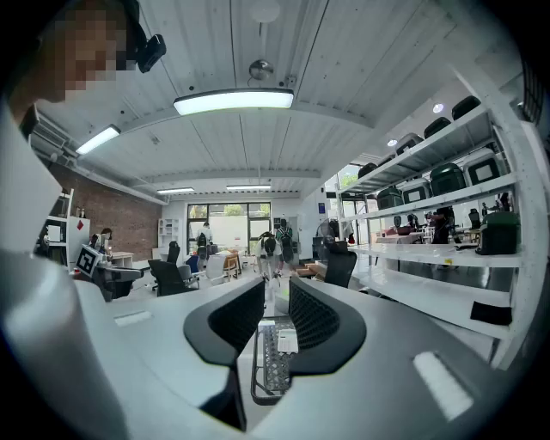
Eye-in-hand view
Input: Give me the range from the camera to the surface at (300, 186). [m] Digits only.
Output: 4.65
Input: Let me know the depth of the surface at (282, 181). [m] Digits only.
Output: 4.15
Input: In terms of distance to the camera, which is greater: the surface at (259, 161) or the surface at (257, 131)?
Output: surface at (259, 161)
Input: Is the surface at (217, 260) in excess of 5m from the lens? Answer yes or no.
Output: no
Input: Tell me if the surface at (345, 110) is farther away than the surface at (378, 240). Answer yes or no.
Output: no
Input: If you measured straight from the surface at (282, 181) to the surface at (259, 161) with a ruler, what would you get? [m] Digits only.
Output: 1.61
